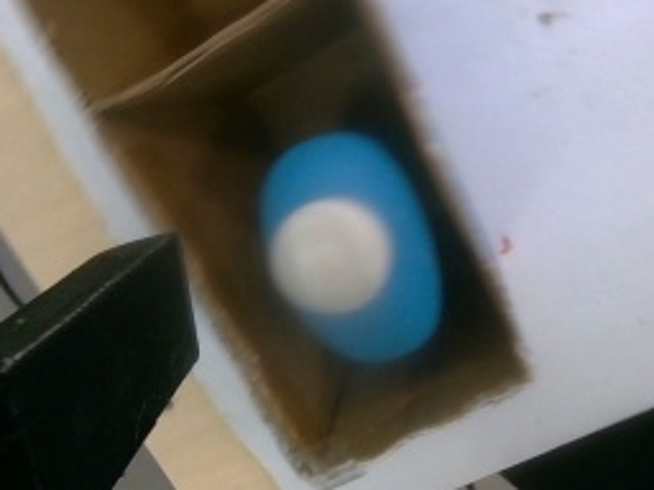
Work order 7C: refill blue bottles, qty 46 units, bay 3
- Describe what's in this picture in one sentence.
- A blurry view down into a brown cardboard compartment set in a white surface, holding a blue object with a round white top, with a dark gripper finger at the left edge.
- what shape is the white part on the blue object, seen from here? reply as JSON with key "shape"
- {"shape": "round"}
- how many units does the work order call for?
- 46 units
- How far off is point column 233, row 455 from point column 277, row 8, in millimeters? A rough figure will do.
- 329 mm.
